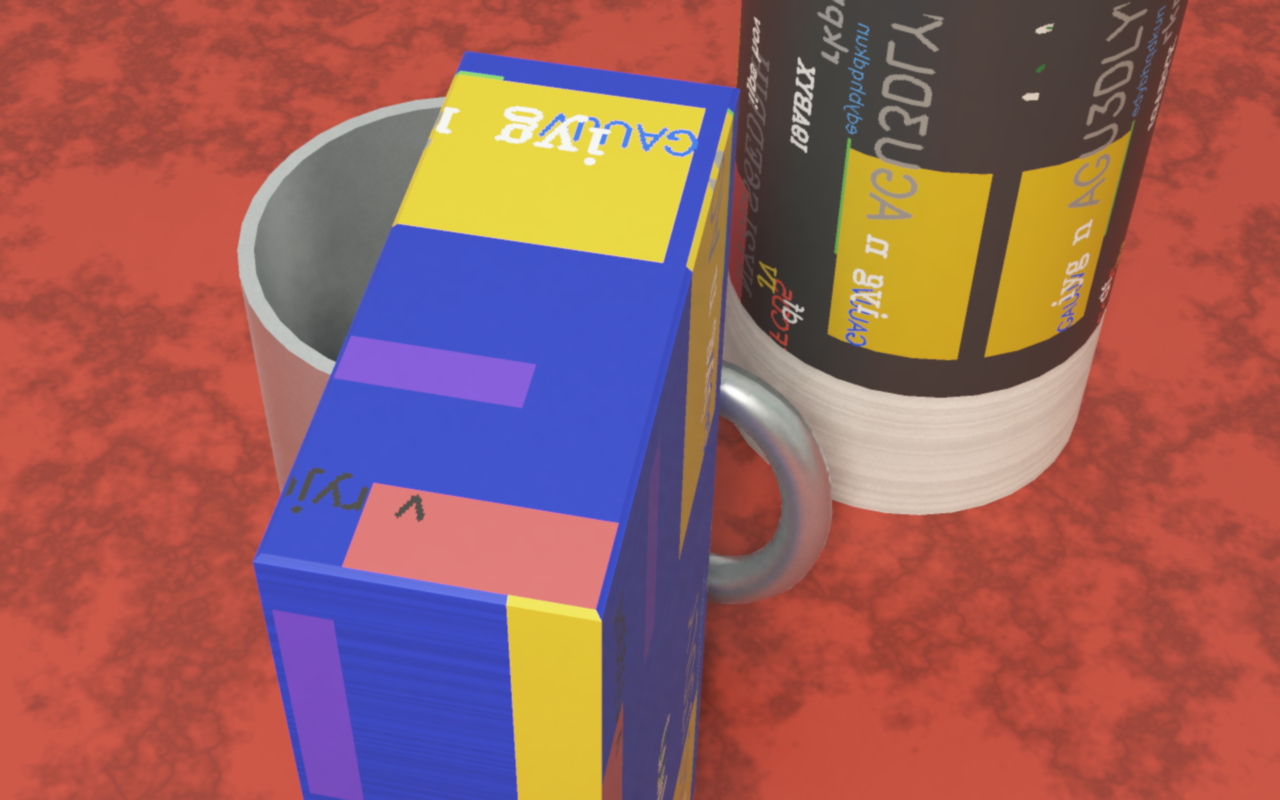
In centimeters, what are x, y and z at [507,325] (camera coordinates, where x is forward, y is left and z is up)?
(24.0, 1.6, 0.9)

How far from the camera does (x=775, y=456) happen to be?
37.1cm

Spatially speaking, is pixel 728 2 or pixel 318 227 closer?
pixel 318 227

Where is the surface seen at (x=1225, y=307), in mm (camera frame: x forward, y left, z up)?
(504, -148, 23)

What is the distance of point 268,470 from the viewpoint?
18.26 inches

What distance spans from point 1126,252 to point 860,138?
16.0 centimetres

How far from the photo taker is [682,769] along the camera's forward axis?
36.5 centimetres

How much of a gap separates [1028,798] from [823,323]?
0.11 metres

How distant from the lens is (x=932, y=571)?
1.465 ft

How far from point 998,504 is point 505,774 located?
0.797 ft

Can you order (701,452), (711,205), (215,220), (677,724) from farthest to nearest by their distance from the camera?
(215,220), (677,724), (701,452), (711,205)

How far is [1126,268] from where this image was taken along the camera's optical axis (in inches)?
20.21

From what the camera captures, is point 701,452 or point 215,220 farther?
point 215,220

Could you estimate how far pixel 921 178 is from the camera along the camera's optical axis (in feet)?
1.26

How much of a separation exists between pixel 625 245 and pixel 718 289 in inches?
1.55

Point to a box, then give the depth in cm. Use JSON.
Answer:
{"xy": [518, 456], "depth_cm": 22.6}

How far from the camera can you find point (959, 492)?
1.487 ft

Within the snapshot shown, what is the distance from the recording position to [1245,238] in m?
0.52
